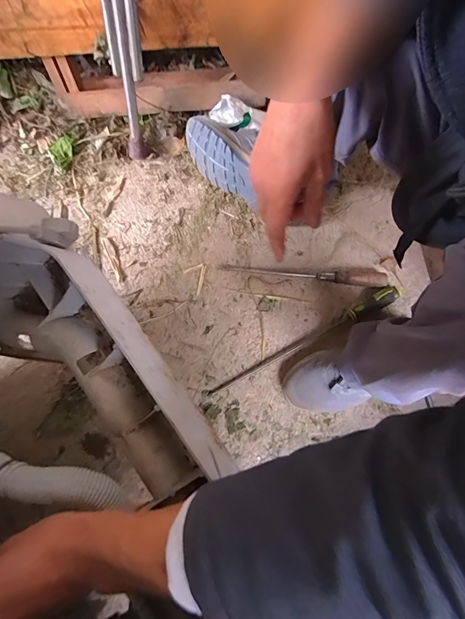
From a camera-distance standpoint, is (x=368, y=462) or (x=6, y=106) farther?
(x=6, y=106)

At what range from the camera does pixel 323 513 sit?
0.19 meters

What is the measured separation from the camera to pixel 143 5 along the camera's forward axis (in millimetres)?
538

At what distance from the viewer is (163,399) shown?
0.33 m

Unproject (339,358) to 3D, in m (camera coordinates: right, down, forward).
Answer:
(0.176, 0.081, 0.577)

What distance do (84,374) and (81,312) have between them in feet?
0.26

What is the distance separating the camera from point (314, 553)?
7.20 inches

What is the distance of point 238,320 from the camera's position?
25.71 inches

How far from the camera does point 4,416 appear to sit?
0.62 metres

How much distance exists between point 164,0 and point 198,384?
0.62 metres

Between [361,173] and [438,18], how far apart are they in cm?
60.0

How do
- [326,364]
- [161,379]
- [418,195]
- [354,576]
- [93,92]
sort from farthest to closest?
[93,92]
[326,364]
[418,195]
[161,379]
[354,576]

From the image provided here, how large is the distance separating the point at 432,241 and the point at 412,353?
0.622ft

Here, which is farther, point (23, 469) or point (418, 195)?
point (418, 195)

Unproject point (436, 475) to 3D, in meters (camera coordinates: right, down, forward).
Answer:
(0.089, 0.072, 0.153)

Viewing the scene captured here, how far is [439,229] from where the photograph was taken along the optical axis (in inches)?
16.81

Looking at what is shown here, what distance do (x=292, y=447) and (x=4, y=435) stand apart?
50.1 cm

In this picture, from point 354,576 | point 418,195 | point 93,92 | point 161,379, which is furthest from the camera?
point 93,92

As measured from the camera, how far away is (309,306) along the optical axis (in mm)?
659

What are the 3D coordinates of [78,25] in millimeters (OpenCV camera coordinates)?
(-245, -454, 559)

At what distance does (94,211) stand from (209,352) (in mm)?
359

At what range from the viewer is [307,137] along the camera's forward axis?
0.31 metres

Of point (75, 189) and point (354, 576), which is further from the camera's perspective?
point (75, 189)
